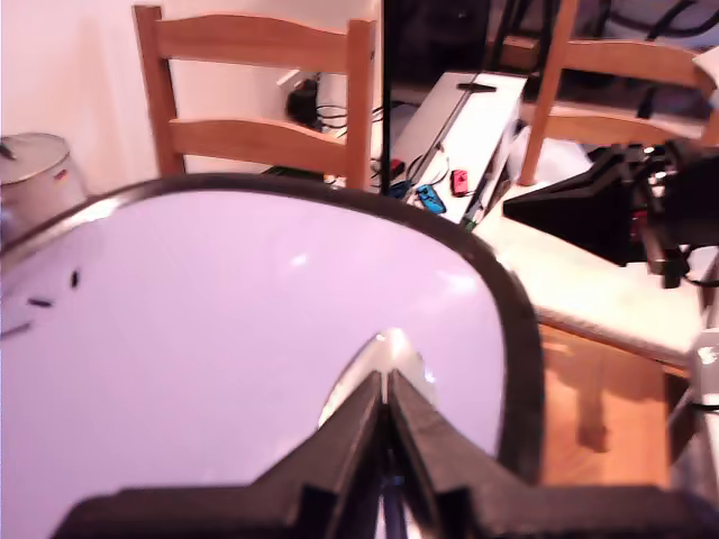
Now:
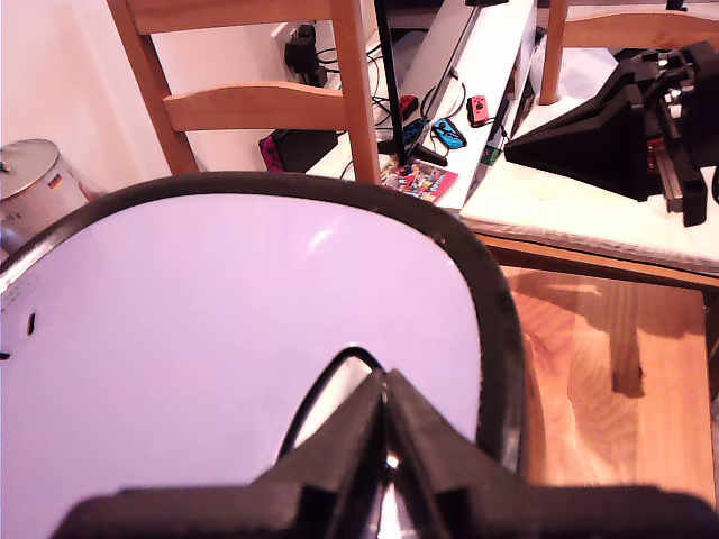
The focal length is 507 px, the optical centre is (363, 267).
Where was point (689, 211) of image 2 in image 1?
[669, 275]
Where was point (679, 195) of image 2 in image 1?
[660, 259]
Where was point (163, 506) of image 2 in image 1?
on the gripper
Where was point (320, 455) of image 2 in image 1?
on the gripper
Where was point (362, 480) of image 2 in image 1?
on the gripper
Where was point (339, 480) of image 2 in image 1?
on the gripper
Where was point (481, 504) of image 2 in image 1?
on the gripper
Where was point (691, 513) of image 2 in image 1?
on the gripper
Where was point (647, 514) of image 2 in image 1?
on the gripper
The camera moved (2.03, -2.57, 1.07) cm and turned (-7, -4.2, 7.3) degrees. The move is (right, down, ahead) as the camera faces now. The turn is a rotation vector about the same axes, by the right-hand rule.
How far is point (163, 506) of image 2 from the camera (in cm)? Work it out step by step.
Same point in image 1: it moves with the camera, so can't triangulate
Depth ≈ 5.6 cm
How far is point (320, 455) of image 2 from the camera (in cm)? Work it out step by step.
Same point in image 1: it moves with the camera, so can't triangulate
Depth ≈ 8.9 cm
